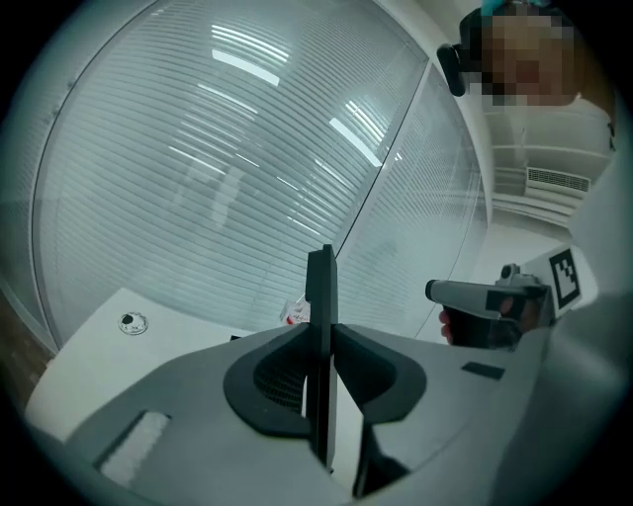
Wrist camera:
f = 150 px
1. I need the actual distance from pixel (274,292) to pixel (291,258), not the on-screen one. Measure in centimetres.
About 11.1 centimetres.
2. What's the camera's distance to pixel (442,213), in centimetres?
I'd estimate 66.1 centimetres.
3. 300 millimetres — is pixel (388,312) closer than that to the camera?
no
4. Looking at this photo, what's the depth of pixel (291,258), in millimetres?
Pixel (291,258) sits about 407 millimetres away.
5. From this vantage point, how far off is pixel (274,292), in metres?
0.414 metres from the camera.
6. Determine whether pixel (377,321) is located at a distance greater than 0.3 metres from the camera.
yes
